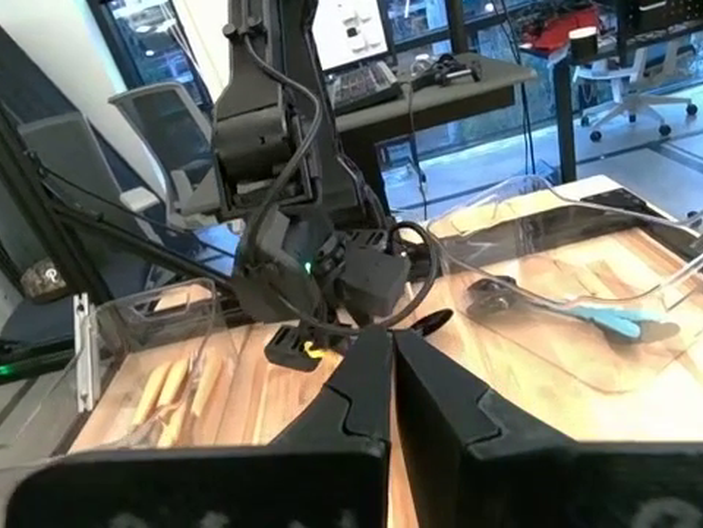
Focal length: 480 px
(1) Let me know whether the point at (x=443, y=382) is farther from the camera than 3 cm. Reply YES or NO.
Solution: YES
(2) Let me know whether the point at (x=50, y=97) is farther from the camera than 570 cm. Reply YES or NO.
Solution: NO
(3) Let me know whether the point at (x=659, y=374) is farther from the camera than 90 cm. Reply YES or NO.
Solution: NO
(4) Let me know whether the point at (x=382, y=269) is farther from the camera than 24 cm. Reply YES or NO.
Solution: YES
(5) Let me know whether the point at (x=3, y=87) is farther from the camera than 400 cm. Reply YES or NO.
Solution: NO
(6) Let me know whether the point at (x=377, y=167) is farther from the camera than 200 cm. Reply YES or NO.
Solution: NO
